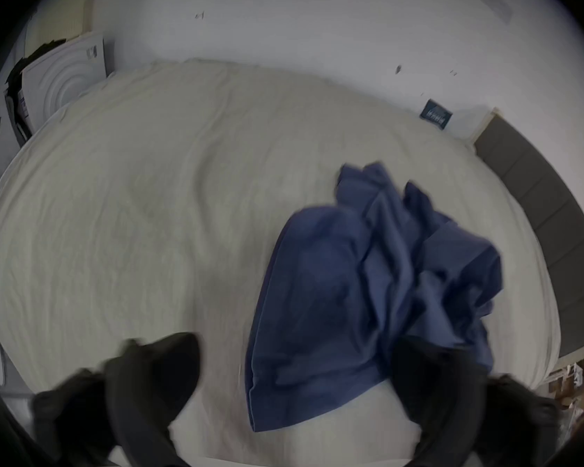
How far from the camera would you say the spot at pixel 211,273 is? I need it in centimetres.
Its depth is about 15.4 cm.

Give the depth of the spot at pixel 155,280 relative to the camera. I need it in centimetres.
Estimated at 13.7 cm.

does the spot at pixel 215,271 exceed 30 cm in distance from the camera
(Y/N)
N

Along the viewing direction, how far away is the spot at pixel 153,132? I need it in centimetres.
23.9 cm or so.

